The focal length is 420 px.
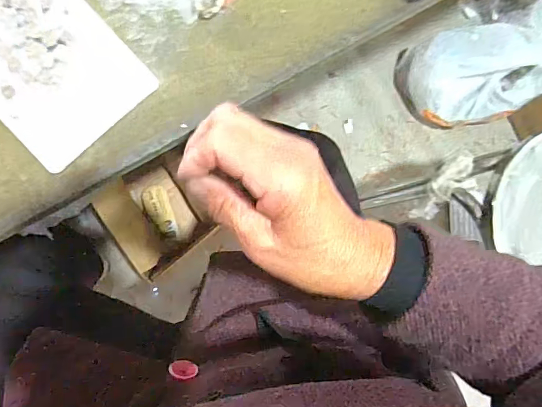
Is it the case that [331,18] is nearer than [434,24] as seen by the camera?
Yes

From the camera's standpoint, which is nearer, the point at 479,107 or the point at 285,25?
the point at 285,25

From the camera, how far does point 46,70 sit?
0.28m

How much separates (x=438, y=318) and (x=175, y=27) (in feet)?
0.87

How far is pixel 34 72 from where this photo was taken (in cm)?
27.9

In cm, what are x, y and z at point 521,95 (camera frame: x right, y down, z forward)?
(53.8, -22.5, 101.2)

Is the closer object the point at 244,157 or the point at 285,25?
the point at 244,157

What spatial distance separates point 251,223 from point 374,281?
3.24 inches

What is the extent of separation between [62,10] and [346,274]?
259 mm

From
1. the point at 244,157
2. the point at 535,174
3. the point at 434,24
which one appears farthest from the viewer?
the point at 434,24

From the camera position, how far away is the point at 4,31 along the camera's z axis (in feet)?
0.92

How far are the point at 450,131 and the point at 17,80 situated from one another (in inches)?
42.28

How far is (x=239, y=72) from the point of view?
316 mm

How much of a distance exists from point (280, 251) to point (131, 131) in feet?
0.45

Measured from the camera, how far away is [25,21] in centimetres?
28.3

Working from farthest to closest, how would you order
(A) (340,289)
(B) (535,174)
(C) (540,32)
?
(C) (540,32), (B) (535,174), (A) (340,289)

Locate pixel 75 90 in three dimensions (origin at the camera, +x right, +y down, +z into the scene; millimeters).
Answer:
(-135, -76, 284)

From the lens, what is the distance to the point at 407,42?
1.12 metres

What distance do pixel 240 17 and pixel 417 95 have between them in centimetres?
88.0

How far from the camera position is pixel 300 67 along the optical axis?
32.7 cm

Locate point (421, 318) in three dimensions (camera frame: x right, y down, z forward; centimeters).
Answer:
(9.2, 7.3, 26.8)

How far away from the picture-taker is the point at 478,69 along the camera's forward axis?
1.01 m

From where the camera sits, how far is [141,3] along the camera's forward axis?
308 millimetres
